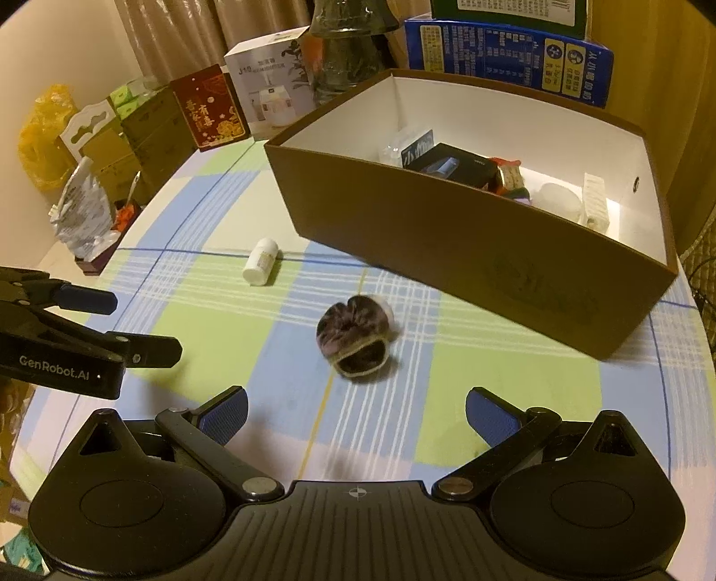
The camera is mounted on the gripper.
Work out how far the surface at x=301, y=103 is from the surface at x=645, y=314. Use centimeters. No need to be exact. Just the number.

53

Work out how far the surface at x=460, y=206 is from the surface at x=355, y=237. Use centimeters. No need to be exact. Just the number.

12

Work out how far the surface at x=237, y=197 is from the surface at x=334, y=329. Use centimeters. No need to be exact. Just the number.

30

